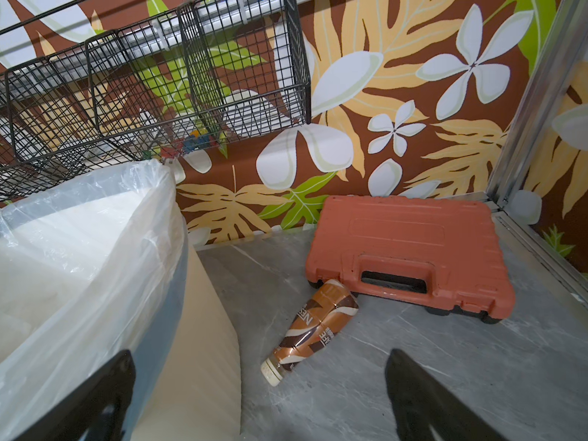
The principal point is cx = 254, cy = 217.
From the gripper camera's point of view, where exactly is the brown-labelled bottle? Please answer with x, y, z in millimetres using the axes x right, y up, z backward.
(84, -138, -345)
